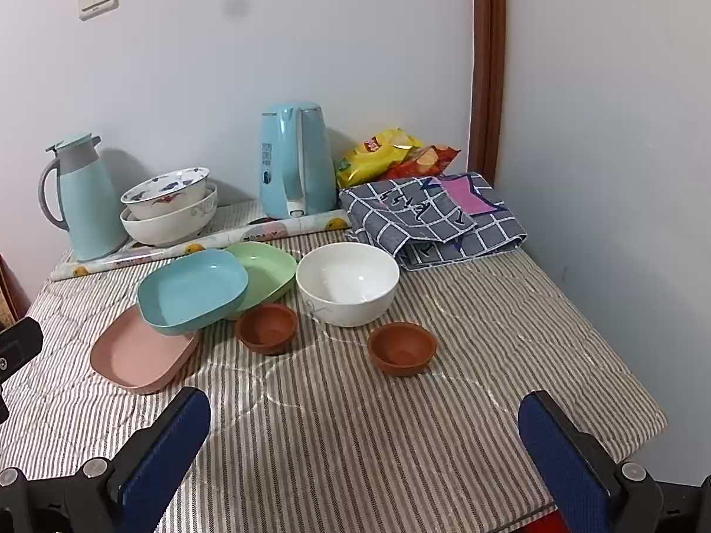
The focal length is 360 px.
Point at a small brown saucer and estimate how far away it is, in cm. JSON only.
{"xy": [402, 349], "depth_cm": 39.6}
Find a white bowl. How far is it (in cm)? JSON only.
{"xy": [346, 283], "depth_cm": 47.1}
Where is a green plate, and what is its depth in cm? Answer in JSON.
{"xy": [270, 267], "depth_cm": 52.2}
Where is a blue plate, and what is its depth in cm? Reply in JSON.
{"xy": [195, 291], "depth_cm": 43.6}
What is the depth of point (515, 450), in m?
0.30
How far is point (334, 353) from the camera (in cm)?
40.3
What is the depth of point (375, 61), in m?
0.65
